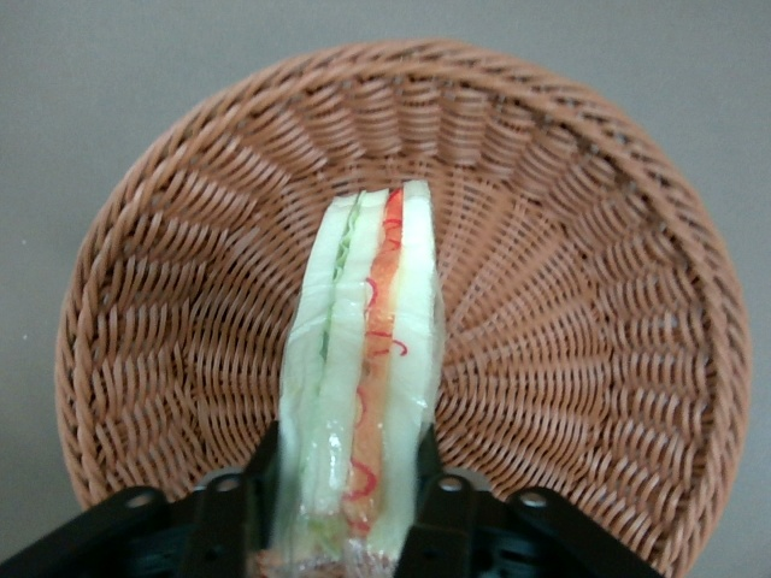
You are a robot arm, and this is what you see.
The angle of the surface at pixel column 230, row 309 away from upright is 87 deg.
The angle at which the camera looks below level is 85 deg.
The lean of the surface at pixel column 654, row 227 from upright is 26 deg.
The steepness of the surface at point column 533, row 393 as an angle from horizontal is 22 deg.
